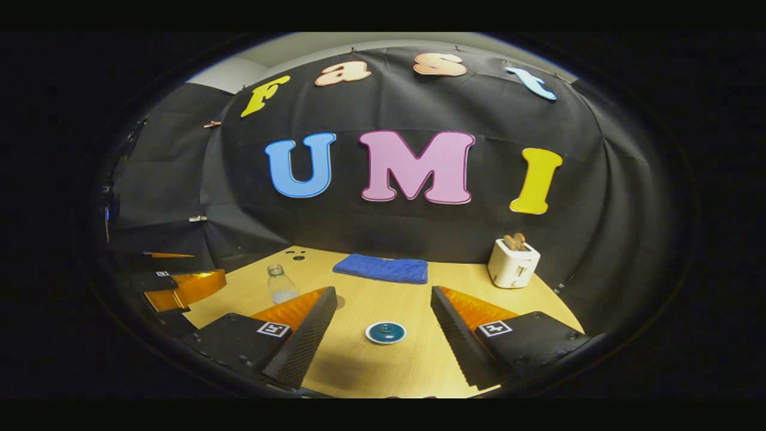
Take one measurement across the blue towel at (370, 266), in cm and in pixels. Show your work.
True span ≈ 34.0 cm
Edges: (337, 264), (427, 272)
Apparent span = √((427 − 337)² + (272 − 264)²) = 90 px
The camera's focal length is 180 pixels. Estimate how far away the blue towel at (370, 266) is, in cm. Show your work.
Distance from the camera = focal length × true span ÷ apparent span = 180 × 34.0 ÷ 90 = 68.0 cm
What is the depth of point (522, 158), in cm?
41.8
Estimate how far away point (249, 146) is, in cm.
52.9
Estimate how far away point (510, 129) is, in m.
0.378
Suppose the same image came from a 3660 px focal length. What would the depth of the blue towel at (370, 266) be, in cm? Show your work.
Distance from the camera = focal length × true span ÷ apparent span = 3660 × 34.0 ÷ 90 = 1382.7 cm
